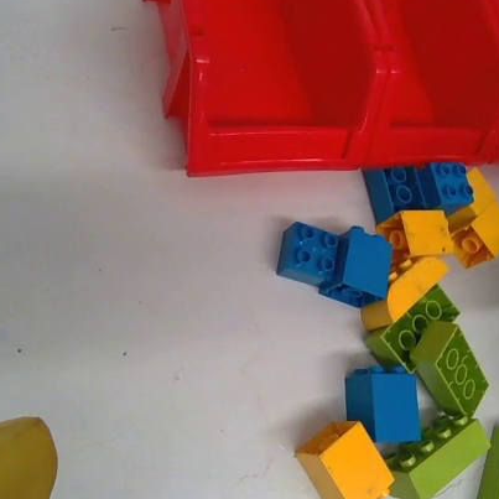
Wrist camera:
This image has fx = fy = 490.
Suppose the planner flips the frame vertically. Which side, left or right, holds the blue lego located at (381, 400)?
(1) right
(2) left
(1) right
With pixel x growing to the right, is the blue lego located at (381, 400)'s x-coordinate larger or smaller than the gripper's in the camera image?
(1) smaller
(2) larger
(2) larger
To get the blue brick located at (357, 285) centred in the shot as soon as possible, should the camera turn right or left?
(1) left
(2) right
(2) right
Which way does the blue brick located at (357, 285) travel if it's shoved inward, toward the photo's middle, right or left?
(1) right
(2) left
(2) left
